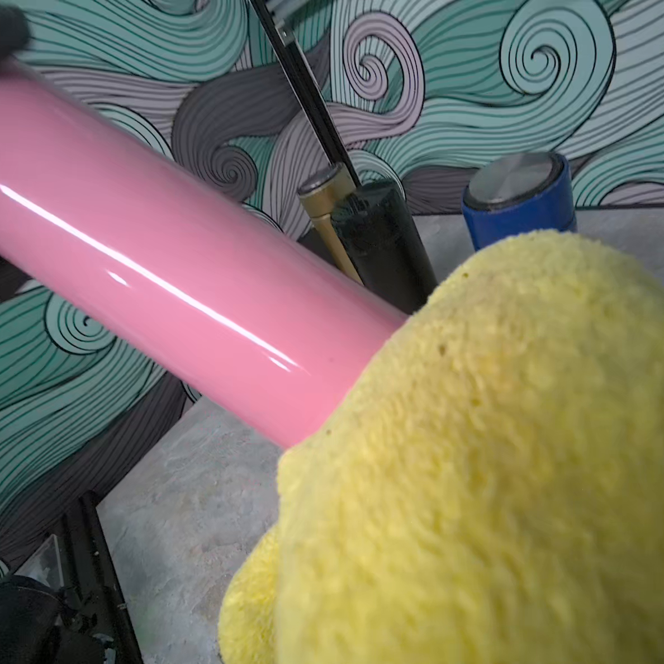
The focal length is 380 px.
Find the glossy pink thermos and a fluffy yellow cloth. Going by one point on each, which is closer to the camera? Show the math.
Glossy pink thermos: pixel (141, 261), depth ~ 11.2 cm
Fluffy yellow cloth: pixel (576, 464), depth ~ 4.8 cm
Depths: 4.8 < 11.2
Closer: fluffy yellow cloth
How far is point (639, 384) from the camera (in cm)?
5.1
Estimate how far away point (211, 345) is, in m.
0.11
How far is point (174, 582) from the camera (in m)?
0.42
